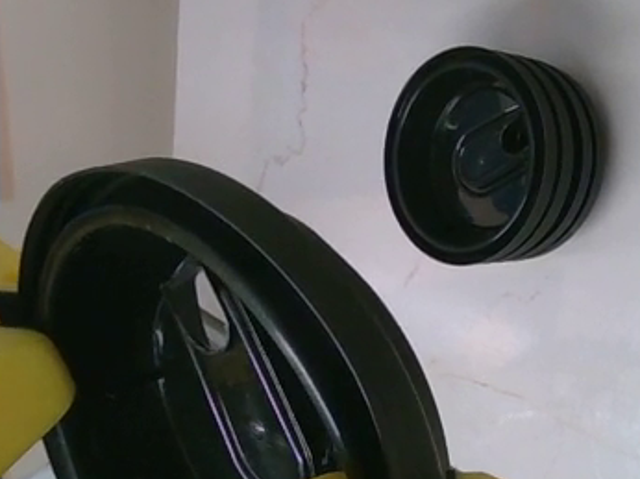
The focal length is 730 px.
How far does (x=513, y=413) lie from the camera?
1.156 ft

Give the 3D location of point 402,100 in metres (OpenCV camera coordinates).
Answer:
(0.037, -0.061, 0.321)

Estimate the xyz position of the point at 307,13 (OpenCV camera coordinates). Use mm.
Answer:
(-7, -146, 477)

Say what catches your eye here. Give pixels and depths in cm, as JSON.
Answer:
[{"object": "lid", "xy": [198, 365], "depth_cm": 13.2}]

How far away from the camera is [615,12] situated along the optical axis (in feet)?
0.961

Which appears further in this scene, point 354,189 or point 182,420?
point 354,189

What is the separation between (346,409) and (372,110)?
14.22 inches

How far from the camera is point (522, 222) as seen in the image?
271 mm

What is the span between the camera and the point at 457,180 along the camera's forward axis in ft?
1.056

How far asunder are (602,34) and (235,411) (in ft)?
0.806

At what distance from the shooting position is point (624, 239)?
0.970 ft

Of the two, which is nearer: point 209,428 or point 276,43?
point 209,428

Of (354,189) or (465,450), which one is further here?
(354,189)

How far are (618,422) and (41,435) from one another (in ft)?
0.831

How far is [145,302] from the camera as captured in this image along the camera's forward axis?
0.421ft

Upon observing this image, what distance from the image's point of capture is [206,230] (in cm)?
8.8

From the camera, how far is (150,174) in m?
0.093

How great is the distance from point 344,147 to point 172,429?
1.086ft
